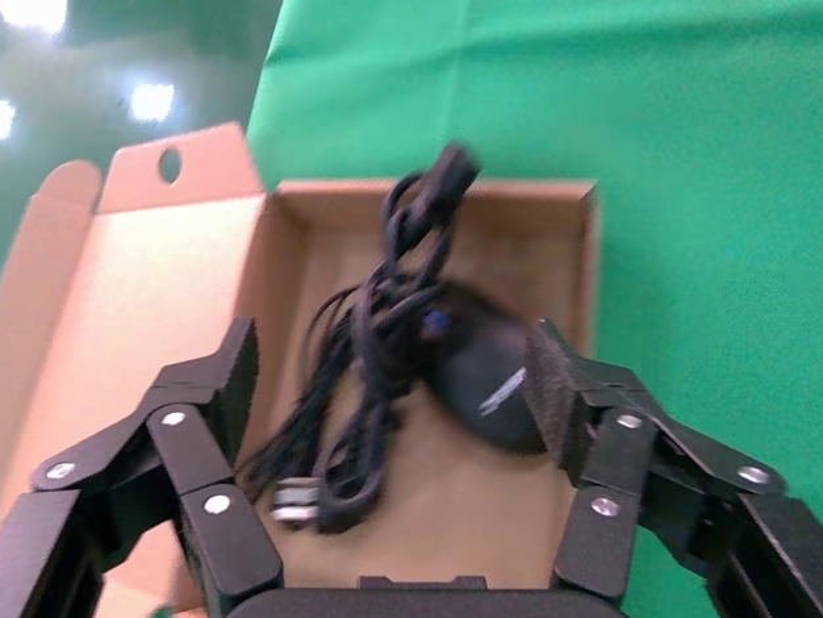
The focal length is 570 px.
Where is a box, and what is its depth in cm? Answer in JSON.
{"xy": [150, 257], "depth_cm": 38.9}
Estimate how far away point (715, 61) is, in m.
0.33
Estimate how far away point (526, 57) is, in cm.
36.5
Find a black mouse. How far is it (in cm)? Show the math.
Location: (471, 371)
Opposite edges: (465, 287), (486, 441)
Size in the image = sqrt((486 - 465)^2 + (441 - 287)^2) = 155 px
Real size ≈ 8.1 cm
Distance from the camera = focal length * real size / size in the image = 570 * 8.1 / 155 = 29.8 cm
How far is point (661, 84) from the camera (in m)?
0.33
